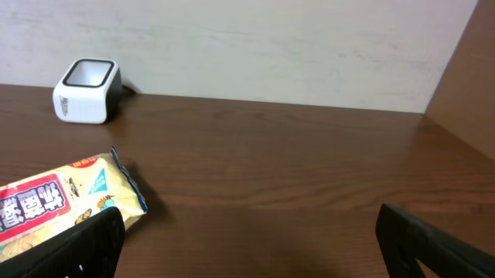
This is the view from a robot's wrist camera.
the yellow snack bag at [52, 200] offset from the gripper tips along pointing direction ... 11.2 centimeters.
end effector lateral offset to the yellow snack bag at [52, 200] ... 17.9 centimeters to the left.
